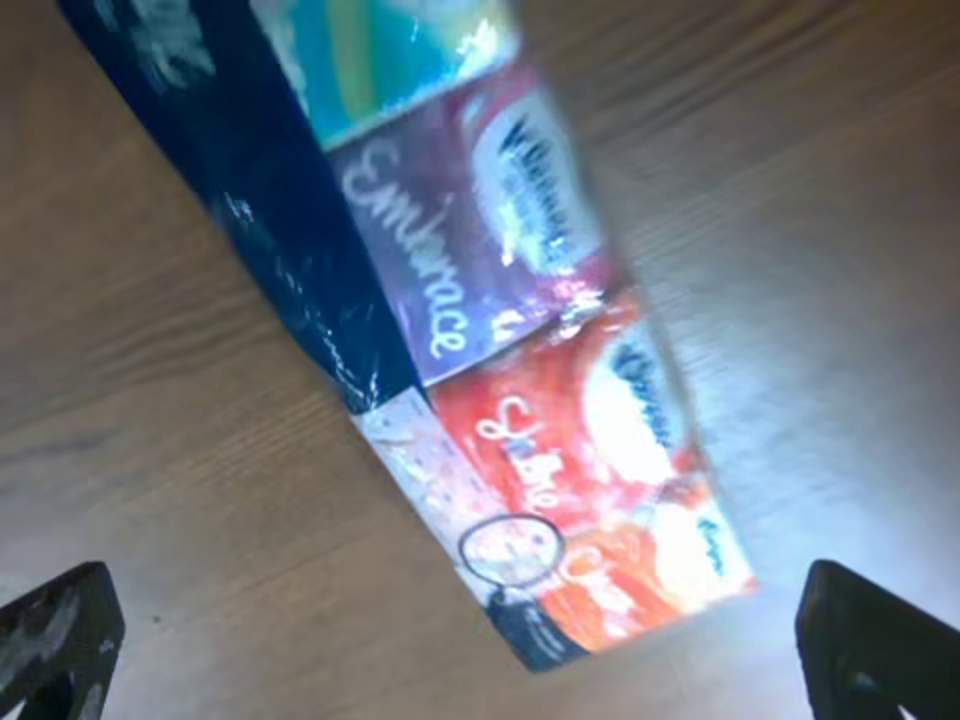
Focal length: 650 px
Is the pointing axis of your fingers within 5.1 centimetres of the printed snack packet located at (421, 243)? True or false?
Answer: true
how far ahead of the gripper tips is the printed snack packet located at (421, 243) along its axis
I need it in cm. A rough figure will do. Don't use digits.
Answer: five centimetres
